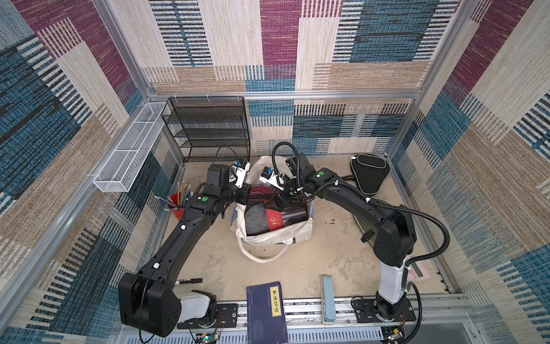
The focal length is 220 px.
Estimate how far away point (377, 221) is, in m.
0.501
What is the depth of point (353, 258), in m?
0.875
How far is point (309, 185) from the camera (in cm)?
62.2
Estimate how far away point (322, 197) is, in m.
0.621
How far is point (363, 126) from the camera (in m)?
1.135
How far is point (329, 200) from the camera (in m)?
0.608
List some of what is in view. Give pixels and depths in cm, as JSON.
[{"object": "black mesh shelf rack", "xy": [200, 127], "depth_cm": 111.5}]
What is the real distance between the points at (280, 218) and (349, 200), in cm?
36.7
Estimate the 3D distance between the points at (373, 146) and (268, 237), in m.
0.848
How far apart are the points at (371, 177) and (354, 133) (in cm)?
25.4
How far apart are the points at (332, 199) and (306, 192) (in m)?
0.083
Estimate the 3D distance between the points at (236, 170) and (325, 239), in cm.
50.2
